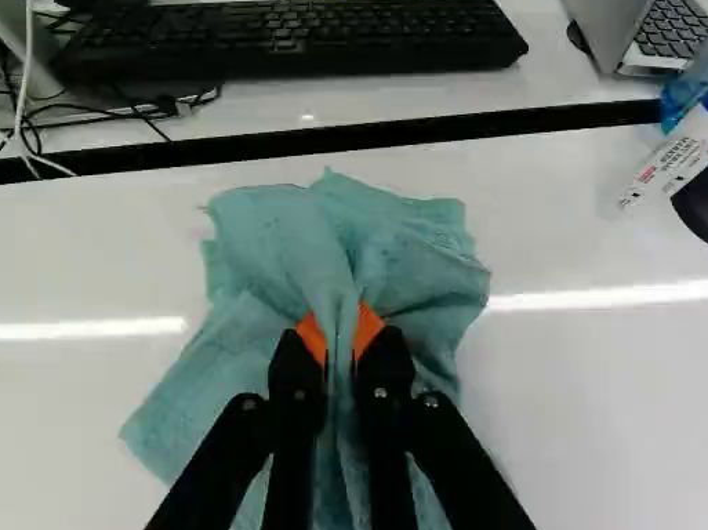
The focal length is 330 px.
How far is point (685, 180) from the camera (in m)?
0.221
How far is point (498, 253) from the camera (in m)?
0.229
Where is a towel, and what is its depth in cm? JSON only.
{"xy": [414, 243], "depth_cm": 19.6}
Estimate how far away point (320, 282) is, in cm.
15.7
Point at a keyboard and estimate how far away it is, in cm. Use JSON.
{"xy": [298, 39], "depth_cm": 30.6}
